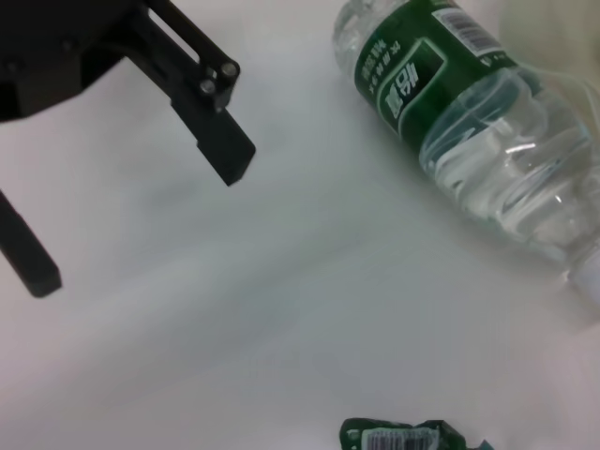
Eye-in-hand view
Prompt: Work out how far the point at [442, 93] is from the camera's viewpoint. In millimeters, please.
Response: 231 millimeters.

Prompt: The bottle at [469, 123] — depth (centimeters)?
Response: 22.5 centimeters.

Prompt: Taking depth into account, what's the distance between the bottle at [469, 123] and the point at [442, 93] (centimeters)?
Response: 1.7 centimeters.

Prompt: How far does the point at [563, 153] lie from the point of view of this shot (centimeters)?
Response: 21.5 centimeters.

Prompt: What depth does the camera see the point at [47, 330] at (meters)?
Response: 0.283 meters.

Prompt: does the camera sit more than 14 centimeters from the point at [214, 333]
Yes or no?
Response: Yes.

